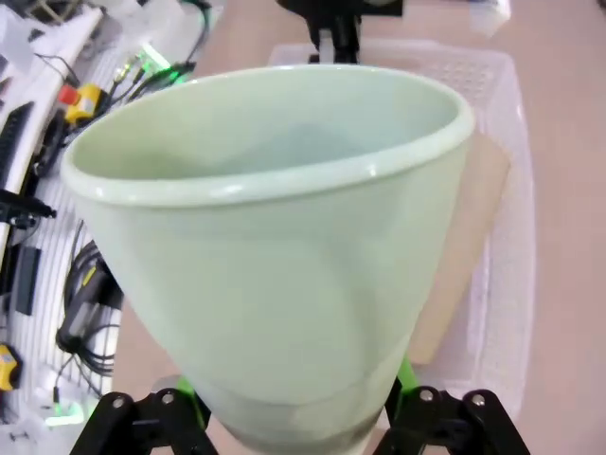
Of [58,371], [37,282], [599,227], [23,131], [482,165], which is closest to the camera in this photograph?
[482,165]

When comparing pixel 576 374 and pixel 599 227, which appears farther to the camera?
pixel 599 227

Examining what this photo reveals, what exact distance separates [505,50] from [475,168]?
237mm

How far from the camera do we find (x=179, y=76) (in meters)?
0.565

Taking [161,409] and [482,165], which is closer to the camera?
[161,409]

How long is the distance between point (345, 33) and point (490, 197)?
0.462 ft

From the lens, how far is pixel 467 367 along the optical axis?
246 millimetres

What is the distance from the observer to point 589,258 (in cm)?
23.6

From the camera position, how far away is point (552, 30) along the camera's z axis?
296 mm

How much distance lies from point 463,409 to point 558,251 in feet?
0.804

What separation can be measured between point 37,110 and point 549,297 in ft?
3.413

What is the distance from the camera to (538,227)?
10.12 inches

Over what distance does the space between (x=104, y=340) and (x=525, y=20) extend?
0.795m

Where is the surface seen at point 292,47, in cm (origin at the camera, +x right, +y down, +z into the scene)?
(-1.1, -16.9, 27.1)

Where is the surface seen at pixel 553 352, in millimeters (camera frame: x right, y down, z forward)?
(212, 96, 228)

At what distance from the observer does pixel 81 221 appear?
57.0 cm

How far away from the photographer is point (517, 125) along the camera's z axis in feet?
0.717

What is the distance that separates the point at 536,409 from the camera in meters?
0.219

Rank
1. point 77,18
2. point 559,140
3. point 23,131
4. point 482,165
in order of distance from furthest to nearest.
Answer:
1. point 77,18
2. point 23,131
3. point 559,140
4. point 482,165

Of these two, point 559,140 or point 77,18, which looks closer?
point 559,140

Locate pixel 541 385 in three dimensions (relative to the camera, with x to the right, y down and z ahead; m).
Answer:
(0.201, 0.123, 0.224)

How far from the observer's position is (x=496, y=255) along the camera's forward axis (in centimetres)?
26.2

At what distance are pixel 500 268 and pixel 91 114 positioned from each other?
2.457ft
